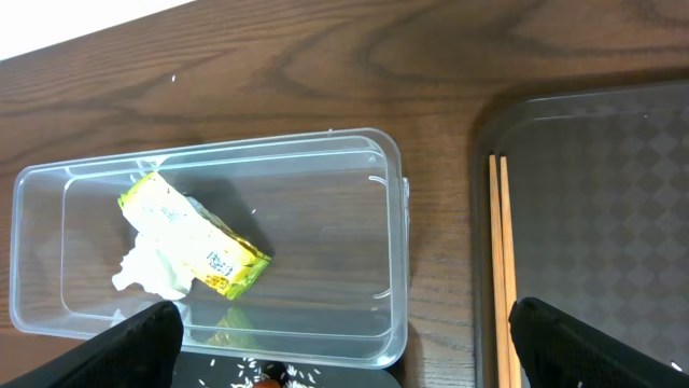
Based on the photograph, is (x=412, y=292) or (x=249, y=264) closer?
(x=412, y=292)

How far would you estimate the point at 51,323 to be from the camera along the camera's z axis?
27.3cm

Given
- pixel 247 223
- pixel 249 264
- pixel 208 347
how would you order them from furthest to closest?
1. pixel 247 223
2. pixel 249 264
3. pixel 208 347

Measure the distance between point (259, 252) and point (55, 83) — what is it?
0.359 meters

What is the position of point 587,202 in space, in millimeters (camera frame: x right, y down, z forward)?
(169, 5, 244)

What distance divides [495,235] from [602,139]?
0.325 ft

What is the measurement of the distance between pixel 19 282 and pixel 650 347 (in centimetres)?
46.8

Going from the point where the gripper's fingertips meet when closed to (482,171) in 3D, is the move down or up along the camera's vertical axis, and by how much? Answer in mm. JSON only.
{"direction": "up", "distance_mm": 51}

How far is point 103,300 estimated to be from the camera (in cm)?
37.4

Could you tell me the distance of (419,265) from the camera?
0.278 meters

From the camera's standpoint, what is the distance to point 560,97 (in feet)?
0.829

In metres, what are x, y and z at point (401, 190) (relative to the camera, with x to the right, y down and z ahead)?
(0.029, -0.002, 0.190)

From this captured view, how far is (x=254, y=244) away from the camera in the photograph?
32.4cm

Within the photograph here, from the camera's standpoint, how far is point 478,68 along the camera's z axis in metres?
0.274

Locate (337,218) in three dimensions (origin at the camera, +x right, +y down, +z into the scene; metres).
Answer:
(-0.008, 0.020, 0.301)

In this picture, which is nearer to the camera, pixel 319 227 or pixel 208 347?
pixel 208 347

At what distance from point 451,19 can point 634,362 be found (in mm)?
283

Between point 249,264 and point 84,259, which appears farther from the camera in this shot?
point 84,259

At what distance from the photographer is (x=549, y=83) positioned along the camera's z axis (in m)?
0.257

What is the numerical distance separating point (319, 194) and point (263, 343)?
0.128 meters

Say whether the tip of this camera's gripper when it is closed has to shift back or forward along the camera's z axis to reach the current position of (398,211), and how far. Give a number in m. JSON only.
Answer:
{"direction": "forward", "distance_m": 0.092}

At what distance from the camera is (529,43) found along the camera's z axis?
0.263 meters

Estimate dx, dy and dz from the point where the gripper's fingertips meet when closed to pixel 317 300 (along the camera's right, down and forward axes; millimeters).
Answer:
(-25, 57, 207)

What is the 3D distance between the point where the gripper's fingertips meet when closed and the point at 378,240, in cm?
19.5

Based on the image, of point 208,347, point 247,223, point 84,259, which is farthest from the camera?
point 84,259

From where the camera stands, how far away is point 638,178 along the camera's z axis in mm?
235

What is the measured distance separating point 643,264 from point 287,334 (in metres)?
0.249
